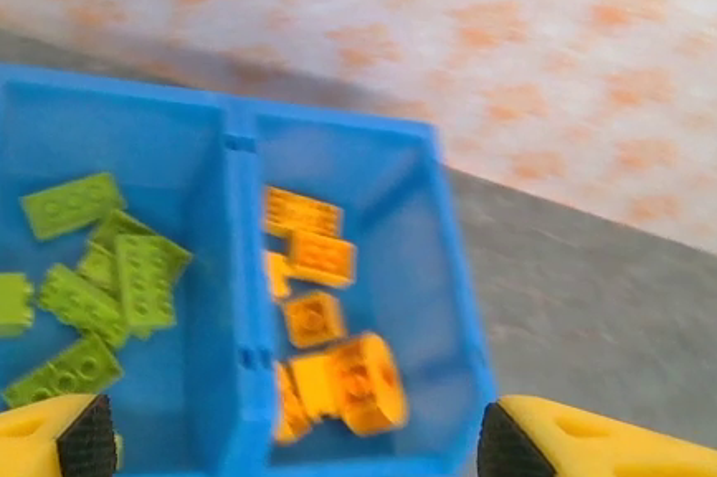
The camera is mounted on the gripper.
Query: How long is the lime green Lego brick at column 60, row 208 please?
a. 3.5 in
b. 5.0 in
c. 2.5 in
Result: c
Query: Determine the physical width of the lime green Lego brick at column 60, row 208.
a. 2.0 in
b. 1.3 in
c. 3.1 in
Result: b
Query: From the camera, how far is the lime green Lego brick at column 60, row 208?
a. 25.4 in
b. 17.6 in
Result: b
